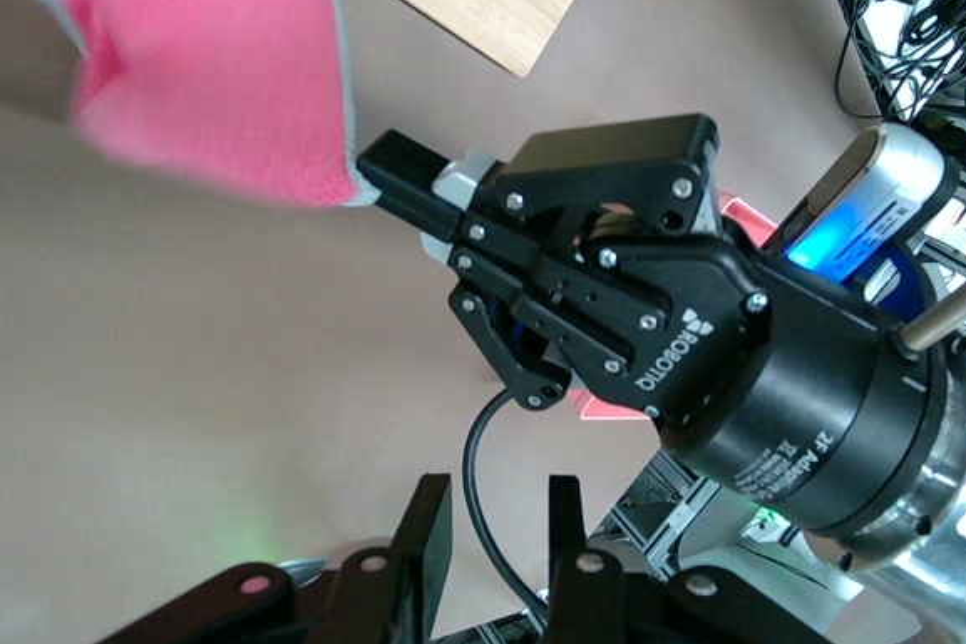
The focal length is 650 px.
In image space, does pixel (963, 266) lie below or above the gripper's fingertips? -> Above.
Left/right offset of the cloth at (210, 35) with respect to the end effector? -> Left: 129 millimeters.
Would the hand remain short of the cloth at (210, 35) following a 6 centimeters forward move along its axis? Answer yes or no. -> Yes.
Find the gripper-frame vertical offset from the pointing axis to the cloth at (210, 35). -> Up: 150 millimeters.
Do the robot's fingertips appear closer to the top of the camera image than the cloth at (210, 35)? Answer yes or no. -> No.
